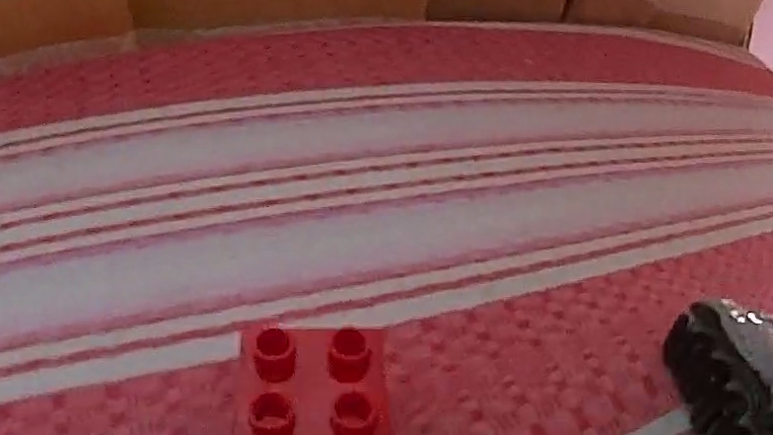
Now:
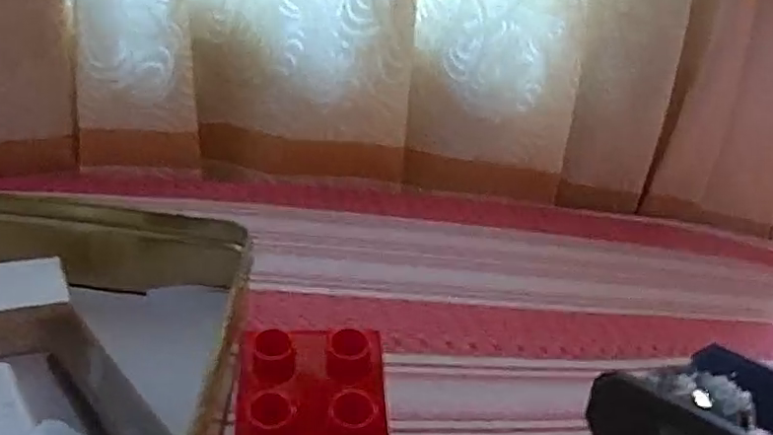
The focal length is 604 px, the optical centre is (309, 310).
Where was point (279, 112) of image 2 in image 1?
out of view
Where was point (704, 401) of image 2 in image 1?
moved
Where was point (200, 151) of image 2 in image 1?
out of view
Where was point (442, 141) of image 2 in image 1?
out of view
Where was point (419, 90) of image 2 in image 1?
out of view
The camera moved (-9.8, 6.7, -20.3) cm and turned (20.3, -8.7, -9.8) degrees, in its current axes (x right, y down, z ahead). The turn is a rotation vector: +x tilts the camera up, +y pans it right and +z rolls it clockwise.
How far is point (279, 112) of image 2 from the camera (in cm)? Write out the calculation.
In image 1: out of view, so can't triangulate
Depth ~ 44.1 cm
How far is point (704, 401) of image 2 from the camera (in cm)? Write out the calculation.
In image 1: it moved, so can't triangulate
Depth ~ 12.0 cm
